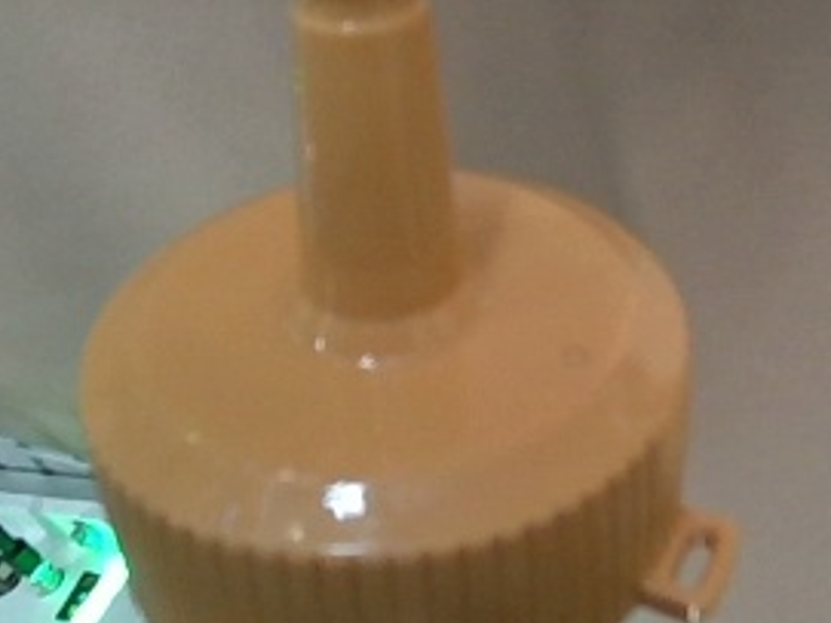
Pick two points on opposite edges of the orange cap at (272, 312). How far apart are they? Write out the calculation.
True size ≈ 4.6 cm
Opposite edges: (83, 376), (586, 208)
Size in the image = √((586 − 83)² + (376 − 208)²) = 530 px
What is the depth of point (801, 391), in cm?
35.9
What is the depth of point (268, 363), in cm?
9.1
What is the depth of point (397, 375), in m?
0.090
